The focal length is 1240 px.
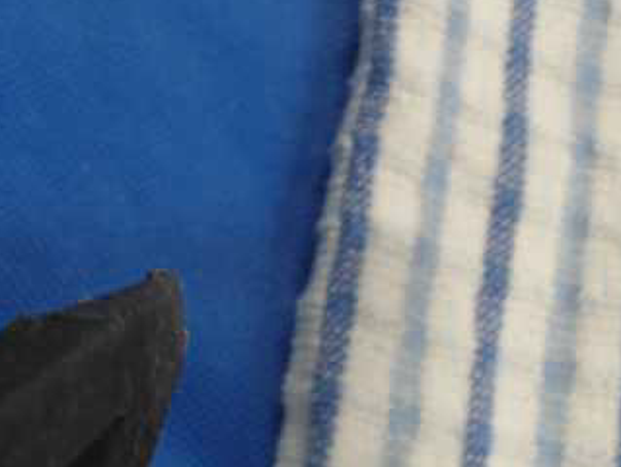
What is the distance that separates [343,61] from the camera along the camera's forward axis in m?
0.215

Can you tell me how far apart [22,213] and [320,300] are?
0.163 feet

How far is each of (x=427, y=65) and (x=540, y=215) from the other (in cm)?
3.2

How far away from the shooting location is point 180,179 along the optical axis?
0.673 feet

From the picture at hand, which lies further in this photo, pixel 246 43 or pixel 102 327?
pixel 246 43

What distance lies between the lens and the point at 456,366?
0.202 metres

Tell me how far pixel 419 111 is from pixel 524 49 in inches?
0.93

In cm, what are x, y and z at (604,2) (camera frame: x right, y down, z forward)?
(5.3, -4.2, 22.2)

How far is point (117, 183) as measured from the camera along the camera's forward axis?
0.204 metres

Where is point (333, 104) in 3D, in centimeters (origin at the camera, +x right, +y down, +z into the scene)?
(0.4, -2.2, 21.3)

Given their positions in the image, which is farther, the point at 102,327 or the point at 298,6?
the point at 298,6

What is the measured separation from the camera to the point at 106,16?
0.209m

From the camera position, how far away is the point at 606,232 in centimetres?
21.2

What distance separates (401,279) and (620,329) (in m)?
0.039

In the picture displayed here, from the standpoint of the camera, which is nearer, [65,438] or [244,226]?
[65,438]

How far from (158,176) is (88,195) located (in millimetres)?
12

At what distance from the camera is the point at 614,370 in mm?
207

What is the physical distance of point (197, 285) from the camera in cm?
20.2

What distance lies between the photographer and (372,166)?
0.205 metres

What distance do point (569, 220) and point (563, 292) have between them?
13 mm

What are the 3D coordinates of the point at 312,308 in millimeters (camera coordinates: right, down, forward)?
(0, 12, 202)
